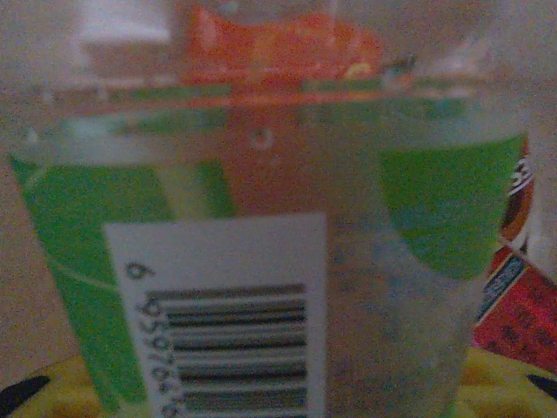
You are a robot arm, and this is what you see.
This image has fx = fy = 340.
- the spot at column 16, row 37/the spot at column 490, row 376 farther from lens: the spot at column 16, row 37
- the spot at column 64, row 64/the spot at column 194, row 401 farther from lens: the spot at column 64, row 64
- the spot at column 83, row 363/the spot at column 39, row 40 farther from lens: the spot at column 39, row 40
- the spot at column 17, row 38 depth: 22 centimetres
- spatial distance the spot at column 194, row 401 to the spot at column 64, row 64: 26 centimetres
